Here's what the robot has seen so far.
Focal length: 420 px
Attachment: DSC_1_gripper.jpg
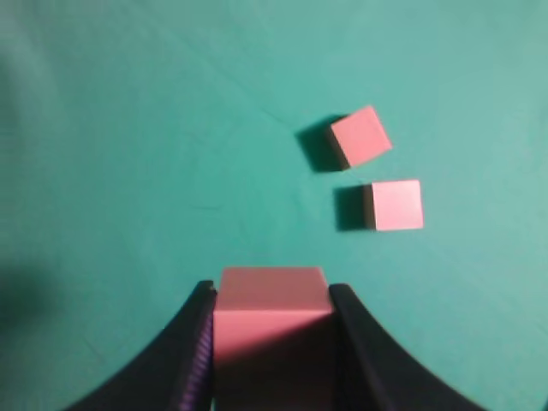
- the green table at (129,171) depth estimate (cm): 29.4
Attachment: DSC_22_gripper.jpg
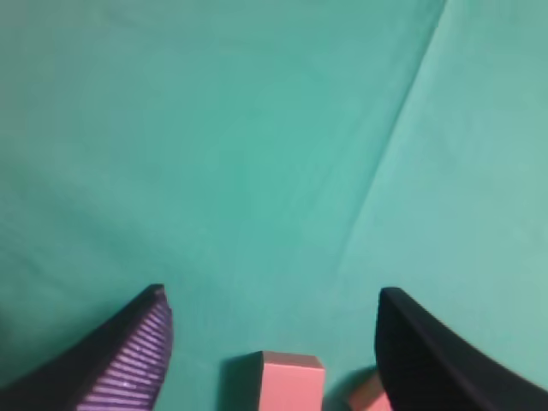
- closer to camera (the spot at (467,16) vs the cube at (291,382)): cube at (291,382)
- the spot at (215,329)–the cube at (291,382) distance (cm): 5.8
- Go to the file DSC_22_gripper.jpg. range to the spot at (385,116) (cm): 28.7
